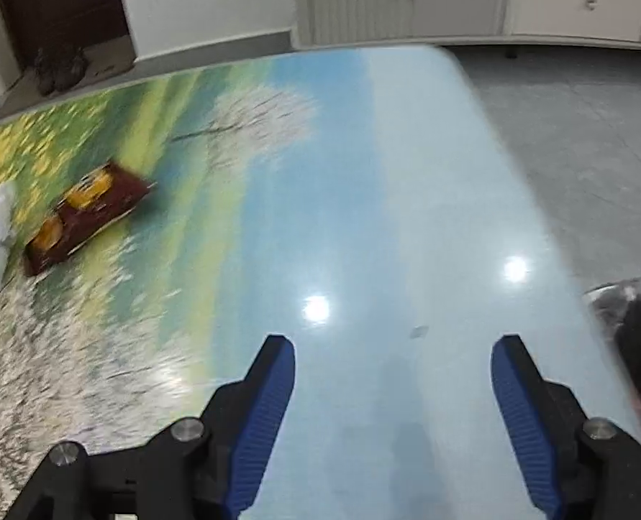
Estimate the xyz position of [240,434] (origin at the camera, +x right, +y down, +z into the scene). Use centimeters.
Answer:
(-1.7, 3.5, 8.3)

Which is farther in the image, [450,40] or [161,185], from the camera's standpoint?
[450,40]

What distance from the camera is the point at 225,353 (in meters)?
0.22

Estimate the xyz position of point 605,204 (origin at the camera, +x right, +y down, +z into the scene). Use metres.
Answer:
(0.654, -0.123, 0.862)

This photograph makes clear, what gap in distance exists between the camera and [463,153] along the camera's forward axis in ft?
0.96

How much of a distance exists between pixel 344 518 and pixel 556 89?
1432 millimetres

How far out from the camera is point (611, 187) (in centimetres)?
89.1

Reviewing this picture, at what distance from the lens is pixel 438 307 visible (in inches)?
8.59

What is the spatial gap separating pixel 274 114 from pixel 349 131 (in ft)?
0.23

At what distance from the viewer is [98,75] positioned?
1.61 meters

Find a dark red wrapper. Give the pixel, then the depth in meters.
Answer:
(88, 215), 0.262 meters

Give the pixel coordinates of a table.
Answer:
[370,190]

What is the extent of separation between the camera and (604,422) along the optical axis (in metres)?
0.07

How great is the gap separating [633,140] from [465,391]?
1234 millimetres

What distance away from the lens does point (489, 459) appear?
0.17 m

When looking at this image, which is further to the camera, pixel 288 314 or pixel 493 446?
pixel 288 314

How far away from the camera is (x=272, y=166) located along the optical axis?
0.30 metres

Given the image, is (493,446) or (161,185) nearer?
(493,446)

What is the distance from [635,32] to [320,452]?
67.54 inches
